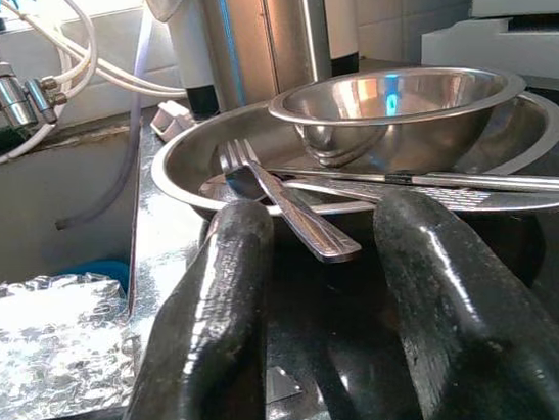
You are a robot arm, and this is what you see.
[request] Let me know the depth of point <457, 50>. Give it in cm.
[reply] 45.9cm
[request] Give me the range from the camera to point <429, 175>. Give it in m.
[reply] 0.141m
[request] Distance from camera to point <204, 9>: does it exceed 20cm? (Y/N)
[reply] Y
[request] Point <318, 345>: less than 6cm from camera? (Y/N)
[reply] N
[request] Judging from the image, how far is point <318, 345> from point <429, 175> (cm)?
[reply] 6.9cm
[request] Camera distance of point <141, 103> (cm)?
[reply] 48.4cm
